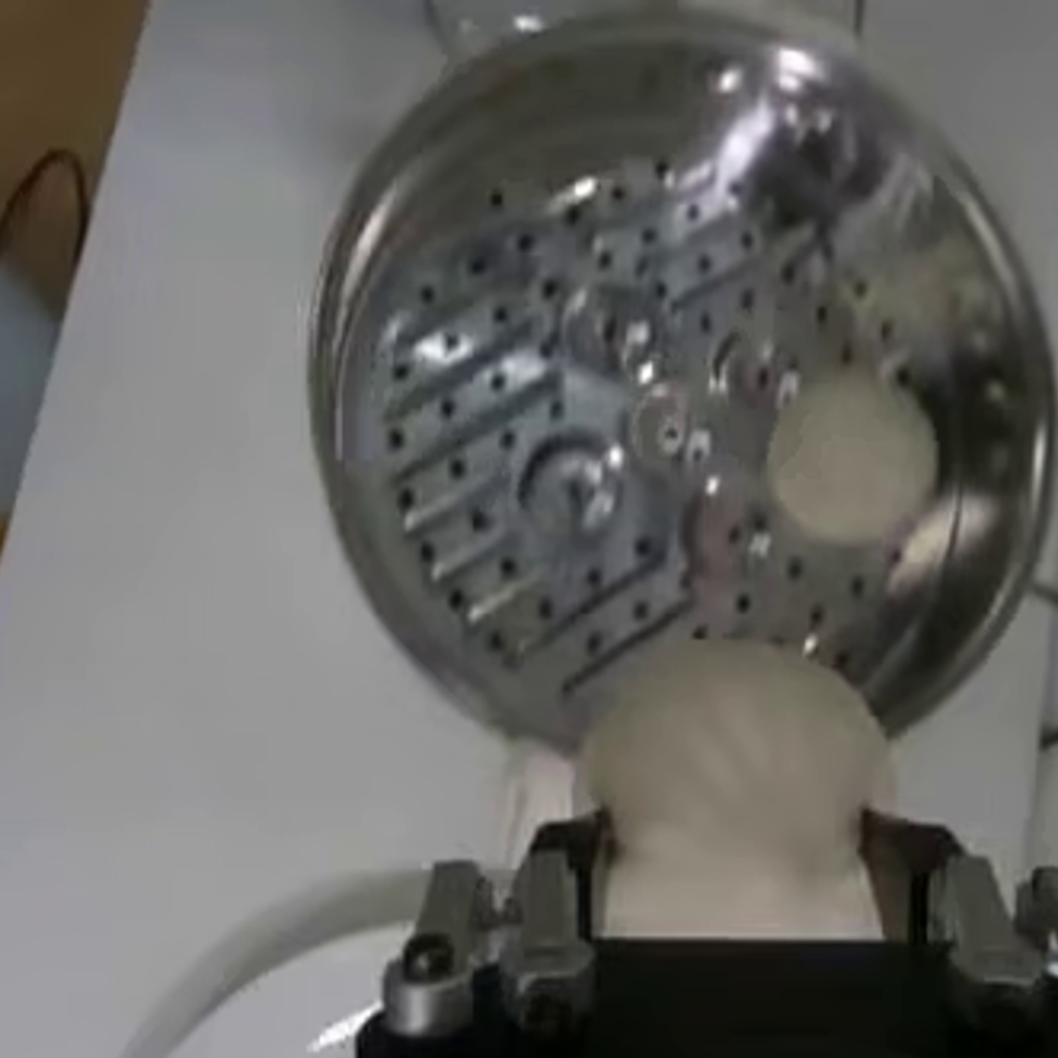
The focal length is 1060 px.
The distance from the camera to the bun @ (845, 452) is 45.2 centimeters.
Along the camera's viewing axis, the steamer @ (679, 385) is 46.6 centimeters out.
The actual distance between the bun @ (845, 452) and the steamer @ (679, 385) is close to 7.9 centimeters.
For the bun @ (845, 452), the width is 7.4 centimeters.
